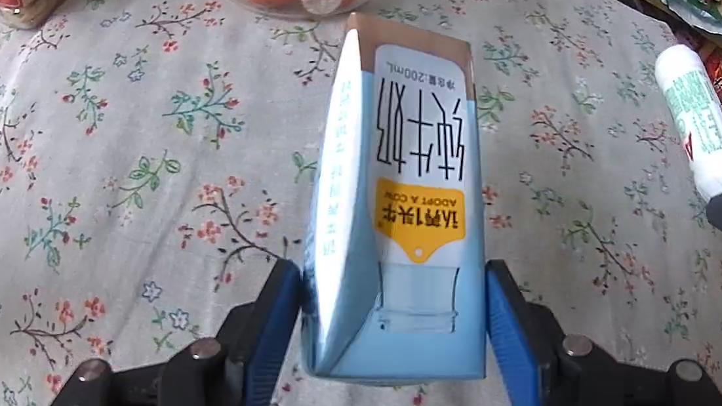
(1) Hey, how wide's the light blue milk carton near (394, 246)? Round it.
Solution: 2 in
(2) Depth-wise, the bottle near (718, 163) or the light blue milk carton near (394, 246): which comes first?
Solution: The light blue milk carton
